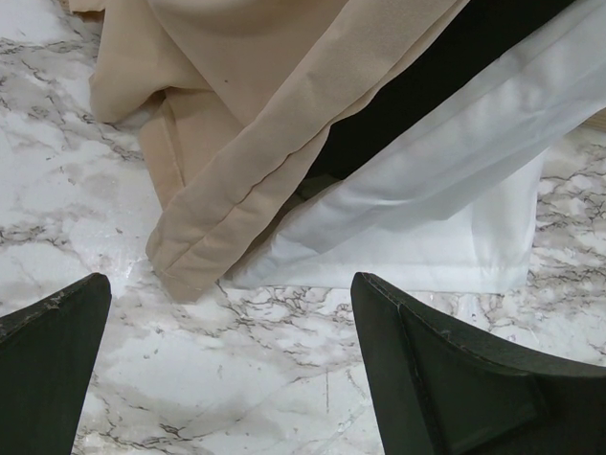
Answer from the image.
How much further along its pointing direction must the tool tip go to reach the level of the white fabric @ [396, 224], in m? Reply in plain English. Something like 0.145 m.
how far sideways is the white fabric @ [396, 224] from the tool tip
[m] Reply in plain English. Roughly 0.129 m to the right for the white fabric @ [396, 224].
